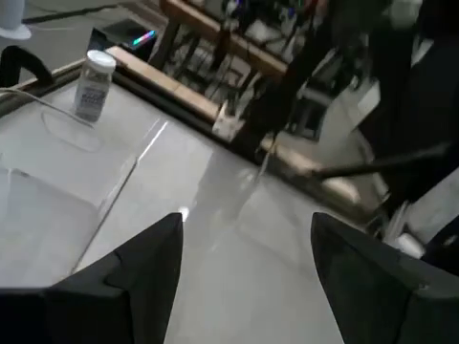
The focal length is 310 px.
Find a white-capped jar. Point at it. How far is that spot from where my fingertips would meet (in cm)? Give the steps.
Where the fingertips would meet: at (250, 228), depth ≈ 11.0 cm
White-capped jar: at (99, 65), depth ≈ 47.5 cm
Ahead = object depth − fingertip depth = 47.5 − 11.0 = 36.5 cm
Right of the fingertips ≈ -19.8 cm
Down from the fingertips ≈ -18.8 cm
Distance = √(ahead² + right² + down²) = √(36.5² + (-19.8)² + (-18.8)²) = 45.6 cm
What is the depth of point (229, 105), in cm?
82.8
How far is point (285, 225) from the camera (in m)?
0.593
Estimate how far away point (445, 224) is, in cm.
64.4
